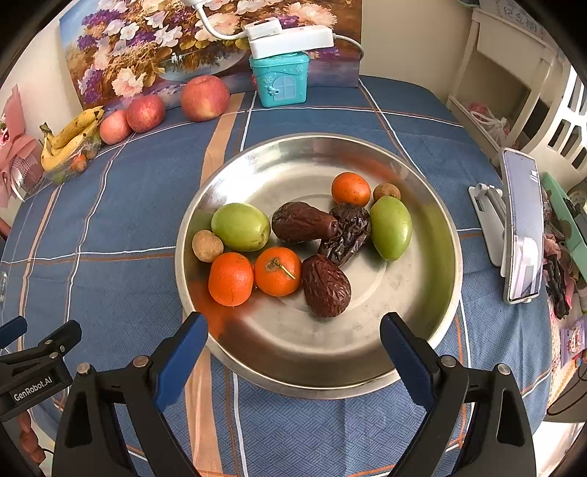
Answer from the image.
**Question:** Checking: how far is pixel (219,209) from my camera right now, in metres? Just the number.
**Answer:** 0.18

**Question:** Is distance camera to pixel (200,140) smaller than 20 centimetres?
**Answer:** no

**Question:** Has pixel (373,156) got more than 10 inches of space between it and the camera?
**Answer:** no

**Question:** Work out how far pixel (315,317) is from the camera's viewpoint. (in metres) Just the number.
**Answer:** 0.17

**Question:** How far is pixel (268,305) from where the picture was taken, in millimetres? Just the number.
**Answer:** 172

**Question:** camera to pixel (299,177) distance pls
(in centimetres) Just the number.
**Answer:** 22

